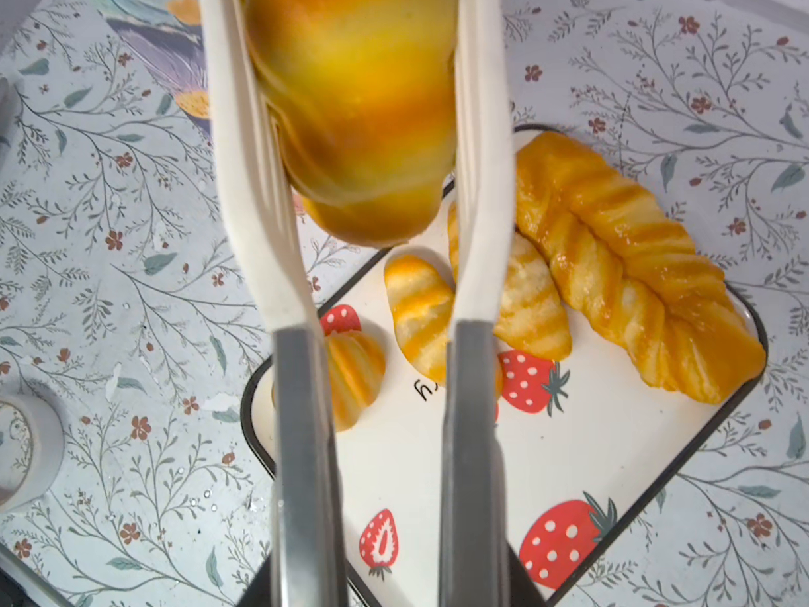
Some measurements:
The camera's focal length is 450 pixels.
In which direction and by how much should the end effector translate sideways to align with the striped roll at (x=354, y=73)? Answer in centimetres. No need to be exact. Don't use digits.
one centimetre left

